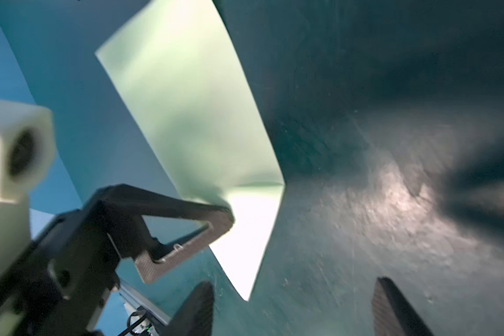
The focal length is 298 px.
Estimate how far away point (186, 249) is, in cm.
19.5
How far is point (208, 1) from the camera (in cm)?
14.5
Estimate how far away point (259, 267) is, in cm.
20.2
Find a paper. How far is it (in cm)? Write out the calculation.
Location: (188, 89)
Endpoints: (143, 7), (273, 227)
Size in the image = sqrt((273 - 143)**2 + (227 - 7)**2) = 256 px
True size ~ 14.6 cm
Depth = focal length * true size / size in the image = 298 * 14.6 / 256 = 17.0 cm
